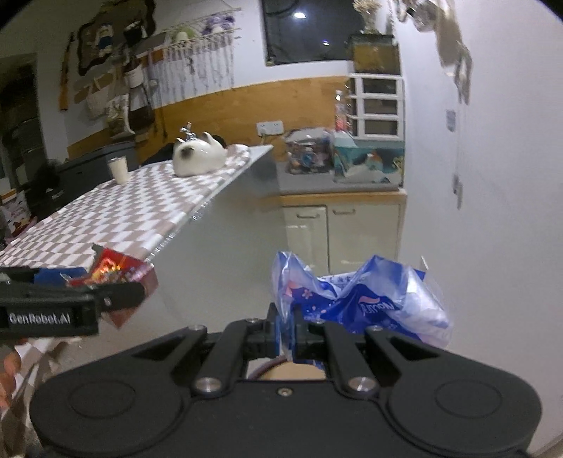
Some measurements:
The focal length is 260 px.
**Is pixel [210, 270] farther from the camera than pixel [233, 96], or is it the other way around?**
pixel [233, 96]

**Range to pixel [81, 164] (cm)? Leave out the unit.**
145.3

**Camera distance of pixel [299, 199] (cm)? Leave out the unit.**
115.9

**Can you tell if pixel [140, 211] is more than 100 centimeters away from the camera? True or false?**
false

**How much distance separates the camera from pixel [414, 43] (cm)? Leave out the unit.**
63.4

